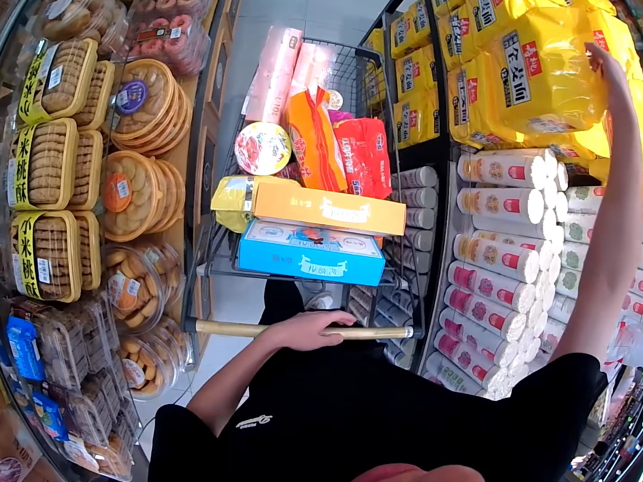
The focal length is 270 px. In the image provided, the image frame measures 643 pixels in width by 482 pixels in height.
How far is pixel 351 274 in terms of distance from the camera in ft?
1.686

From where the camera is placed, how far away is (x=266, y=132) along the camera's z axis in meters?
0.591

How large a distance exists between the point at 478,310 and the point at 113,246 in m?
0.910

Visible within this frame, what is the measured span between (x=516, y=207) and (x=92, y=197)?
2.746ft

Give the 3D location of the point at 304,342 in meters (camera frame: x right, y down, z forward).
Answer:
(-0.027, 0.169, 0.430)

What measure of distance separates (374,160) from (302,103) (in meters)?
0.202

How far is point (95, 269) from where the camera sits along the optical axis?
39.6 cm

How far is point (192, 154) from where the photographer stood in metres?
0.798

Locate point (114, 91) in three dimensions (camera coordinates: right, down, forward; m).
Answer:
(-0.440, -0.331, 0.389)

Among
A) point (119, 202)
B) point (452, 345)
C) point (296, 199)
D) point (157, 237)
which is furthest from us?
point (157, 237)

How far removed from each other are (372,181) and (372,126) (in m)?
0.124

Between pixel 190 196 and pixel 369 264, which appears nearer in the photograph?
pixel 369 264

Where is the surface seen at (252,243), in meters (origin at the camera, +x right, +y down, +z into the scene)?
(-0.126, 0.004, 0.485)

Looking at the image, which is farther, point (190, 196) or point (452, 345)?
point (190, 196)

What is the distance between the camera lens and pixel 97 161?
0.372 meters

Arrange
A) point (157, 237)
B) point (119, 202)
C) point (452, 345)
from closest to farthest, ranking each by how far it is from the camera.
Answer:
1. point (119, 202)
2. point (452, 345)
3. point (157, 237)

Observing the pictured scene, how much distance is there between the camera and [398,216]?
49.0 centimetres

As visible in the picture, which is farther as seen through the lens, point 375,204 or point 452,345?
point 452,345

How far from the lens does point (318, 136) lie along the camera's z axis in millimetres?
508

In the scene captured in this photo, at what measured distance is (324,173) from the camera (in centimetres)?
52.7

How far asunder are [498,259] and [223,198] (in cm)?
61.5

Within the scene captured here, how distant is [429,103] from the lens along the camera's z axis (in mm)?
776

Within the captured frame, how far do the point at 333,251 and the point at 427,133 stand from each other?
0.575 m
